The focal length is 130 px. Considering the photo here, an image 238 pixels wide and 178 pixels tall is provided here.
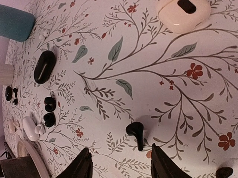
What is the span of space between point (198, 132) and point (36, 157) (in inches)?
11.96

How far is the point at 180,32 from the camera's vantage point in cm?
10.3

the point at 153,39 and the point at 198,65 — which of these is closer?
the point at 198,65

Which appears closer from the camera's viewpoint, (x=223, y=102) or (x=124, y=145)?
(x=223, y=102)

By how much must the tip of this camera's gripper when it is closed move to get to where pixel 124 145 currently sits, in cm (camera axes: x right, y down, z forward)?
(0.4, 1.2, 3.9)

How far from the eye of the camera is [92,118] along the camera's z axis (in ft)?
0.511

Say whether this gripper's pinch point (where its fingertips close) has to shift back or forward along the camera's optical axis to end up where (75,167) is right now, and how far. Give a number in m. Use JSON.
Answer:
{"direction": "back", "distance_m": 0.030}

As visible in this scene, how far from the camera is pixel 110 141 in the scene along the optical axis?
142 millimetres

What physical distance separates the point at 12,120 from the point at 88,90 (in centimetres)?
40.4

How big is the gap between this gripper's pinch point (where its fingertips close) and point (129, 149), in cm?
4.1

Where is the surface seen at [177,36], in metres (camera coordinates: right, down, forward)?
(0.058, -0.052, 0.111)

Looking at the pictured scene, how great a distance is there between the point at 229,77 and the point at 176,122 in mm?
68

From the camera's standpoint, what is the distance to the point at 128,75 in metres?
0.136

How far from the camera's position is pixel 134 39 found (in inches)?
5.29

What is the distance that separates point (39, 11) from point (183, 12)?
0.401 m

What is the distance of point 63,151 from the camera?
186mm

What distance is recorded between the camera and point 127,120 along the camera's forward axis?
13.3cm

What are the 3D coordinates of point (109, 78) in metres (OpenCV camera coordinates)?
(-0.011, -0.011, 0.147)

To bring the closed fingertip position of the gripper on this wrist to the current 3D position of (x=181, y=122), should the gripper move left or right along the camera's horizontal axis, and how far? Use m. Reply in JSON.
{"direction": "right", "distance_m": 0.056}

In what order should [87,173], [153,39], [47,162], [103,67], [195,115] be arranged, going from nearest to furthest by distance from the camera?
[87,173], [195,115], [153,39], [103,67], [47,162]

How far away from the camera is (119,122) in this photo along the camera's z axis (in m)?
0.137

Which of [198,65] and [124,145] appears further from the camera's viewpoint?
[124,145]

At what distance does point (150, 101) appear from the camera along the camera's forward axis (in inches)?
4.81

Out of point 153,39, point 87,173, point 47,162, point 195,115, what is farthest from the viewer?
point 47,162

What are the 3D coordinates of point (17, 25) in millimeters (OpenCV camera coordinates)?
(-289, -180, 248)

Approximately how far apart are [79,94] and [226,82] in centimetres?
17.4

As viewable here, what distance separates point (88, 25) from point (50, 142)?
22.2 cm
